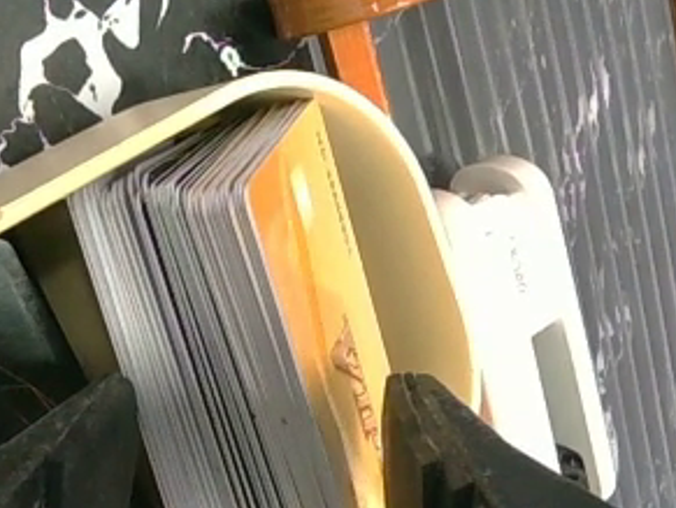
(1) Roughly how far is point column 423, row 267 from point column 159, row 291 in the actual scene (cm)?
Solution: 6.5
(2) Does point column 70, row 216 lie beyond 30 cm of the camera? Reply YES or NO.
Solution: NO
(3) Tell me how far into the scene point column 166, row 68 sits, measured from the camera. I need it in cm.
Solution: 19.4
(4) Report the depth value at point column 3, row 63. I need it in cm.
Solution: 16.9
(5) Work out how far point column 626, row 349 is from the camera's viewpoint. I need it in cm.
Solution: 32.2
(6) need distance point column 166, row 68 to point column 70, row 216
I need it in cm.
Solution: 5.2
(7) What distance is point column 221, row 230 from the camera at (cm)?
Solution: 13.8
